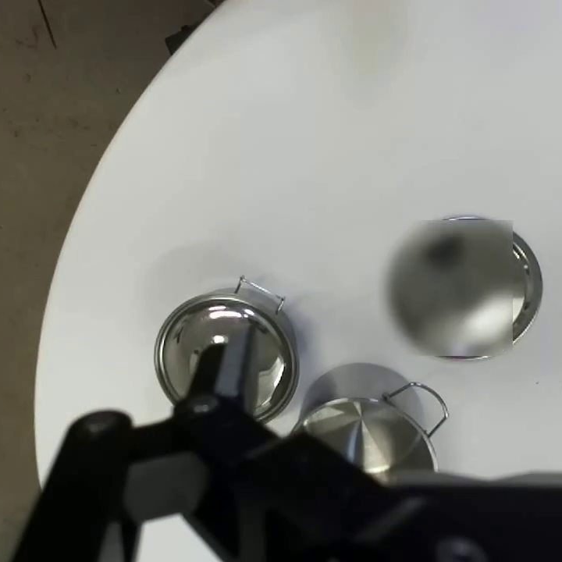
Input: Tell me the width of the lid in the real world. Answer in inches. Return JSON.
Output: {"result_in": 4.0}
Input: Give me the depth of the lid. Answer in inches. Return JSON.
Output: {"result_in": 15.3}
